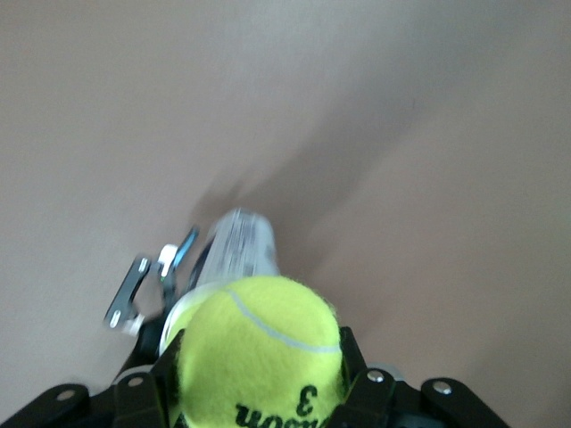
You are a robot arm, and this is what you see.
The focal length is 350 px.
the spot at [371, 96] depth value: 0.377 metres
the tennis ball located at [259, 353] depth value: 0.114 metres
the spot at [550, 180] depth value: 0.421 metres
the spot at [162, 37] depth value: 0.346 metres
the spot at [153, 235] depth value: 0.394 metres
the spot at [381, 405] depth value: 0.095 metres
